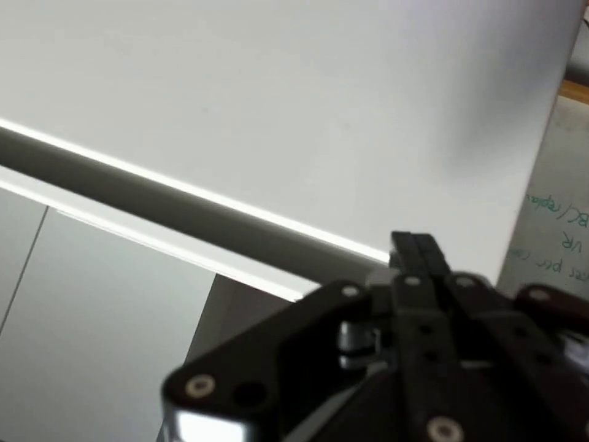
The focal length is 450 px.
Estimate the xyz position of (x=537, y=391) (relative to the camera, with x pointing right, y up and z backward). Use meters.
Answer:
(0.043, -0.030, -0.077)

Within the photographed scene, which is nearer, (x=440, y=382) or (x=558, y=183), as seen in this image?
(x=440, y=382)

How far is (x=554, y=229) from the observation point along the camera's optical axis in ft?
3.908

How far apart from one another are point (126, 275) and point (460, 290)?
960 mm

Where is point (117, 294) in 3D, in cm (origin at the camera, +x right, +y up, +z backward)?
(-37.6, -15.8, -98.5)

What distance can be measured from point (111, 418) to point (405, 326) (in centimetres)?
104.0

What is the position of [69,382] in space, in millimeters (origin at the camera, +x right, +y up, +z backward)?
(-474, -341, -983)

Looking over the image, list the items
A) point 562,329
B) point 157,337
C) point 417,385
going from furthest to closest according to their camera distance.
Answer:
1. point 157,337
2. point 562,329
3. point 417,385

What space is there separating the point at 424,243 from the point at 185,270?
875 mm

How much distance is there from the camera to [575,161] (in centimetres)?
121.4

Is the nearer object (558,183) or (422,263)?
(422,263)

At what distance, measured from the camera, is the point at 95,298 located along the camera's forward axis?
989mm

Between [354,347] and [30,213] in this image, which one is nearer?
[354,347]

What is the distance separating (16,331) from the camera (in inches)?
39.37

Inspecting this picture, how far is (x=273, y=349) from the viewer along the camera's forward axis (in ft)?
0.316

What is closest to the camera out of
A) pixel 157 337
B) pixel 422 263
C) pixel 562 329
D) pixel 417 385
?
pixel 417 385

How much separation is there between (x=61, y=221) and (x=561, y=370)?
3.533 ft

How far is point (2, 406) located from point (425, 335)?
3.823ft

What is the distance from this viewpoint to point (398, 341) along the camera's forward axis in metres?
0.093

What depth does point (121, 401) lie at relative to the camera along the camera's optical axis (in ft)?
3.183

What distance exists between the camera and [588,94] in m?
1.208

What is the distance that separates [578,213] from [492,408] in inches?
52.69

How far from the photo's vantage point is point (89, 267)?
994 mm
